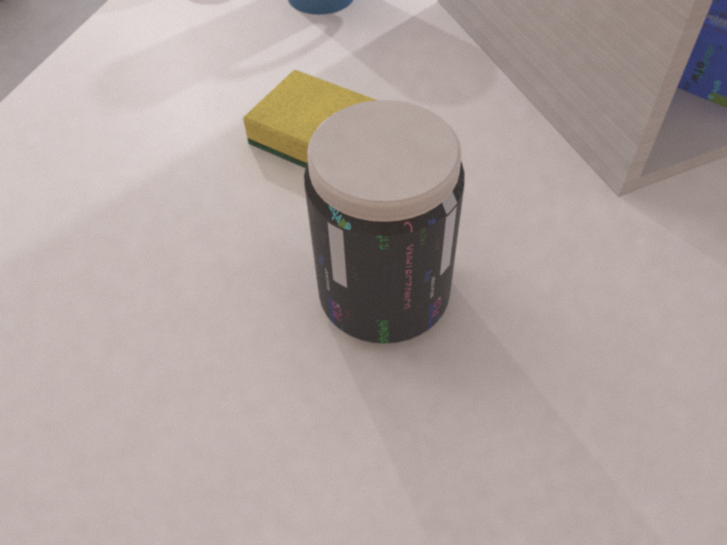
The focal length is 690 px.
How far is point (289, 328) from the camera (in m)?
0.455
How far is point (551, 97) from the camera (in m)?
0.556
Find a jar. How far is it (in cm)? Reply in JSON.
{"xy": [384, 218], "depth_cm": 34.9}
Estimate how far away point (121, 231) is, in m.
0.510
